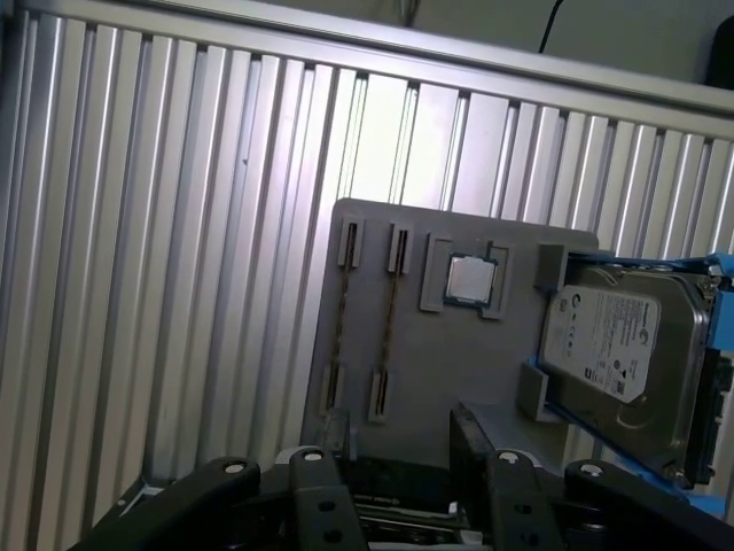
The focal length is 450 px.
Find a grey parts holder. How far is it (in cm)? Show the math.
Position in the image: (408, 355)
Edge pixels: (318, 321), (535, 352)
Apparent size = √((535 − 318)² + (352 − 321)²) = 219 px
True size ≈ 16.9 cm
Distance = focal length × true size / apparent size = 450 × 16.9 / 219 = 34.7 cm
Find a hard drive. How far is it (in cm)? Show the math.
Position in the image: (638, 378)
Edge pixels: (620, 449), (653, 266)
Apparent size = √((653 − 620)² + (449 − 266)²) = 186 px
True size ≈ 10.1 cm
Distance = focal length × true size / apparent size = 450 × 10.1 / 186 = 24.4 cm
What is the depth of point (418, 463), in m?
0.353
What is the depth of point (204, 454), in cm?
35.2
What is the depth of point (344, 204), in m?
0.336
